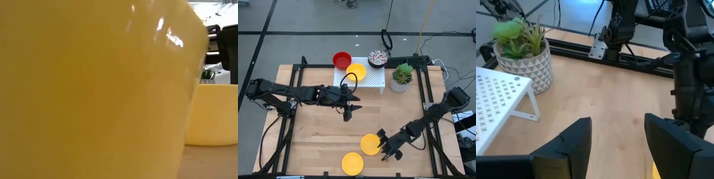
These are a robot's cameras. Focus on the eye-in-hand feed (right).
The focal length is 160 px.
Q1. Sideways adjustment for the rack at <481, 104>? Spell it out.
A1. Left by twenty-one centimetres

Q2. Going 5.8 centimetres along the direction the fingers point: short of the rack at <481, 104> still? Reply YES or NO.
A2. YES

